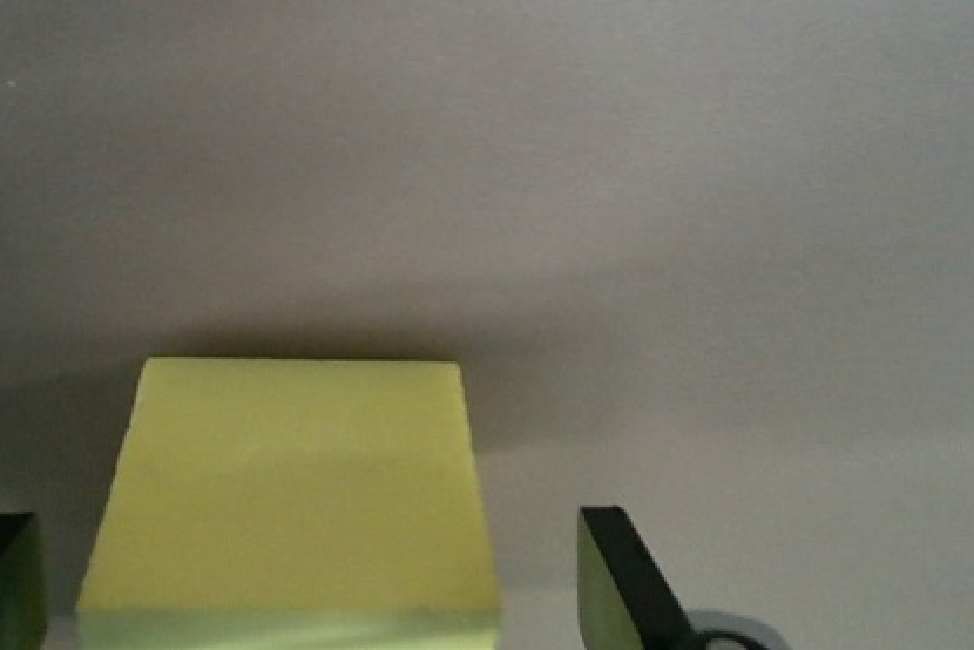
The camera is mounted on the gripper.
1. How far does the yellow block sit from the gripper fingertips (cm)? A rough figure will do. Don't use digits.
four centimetres
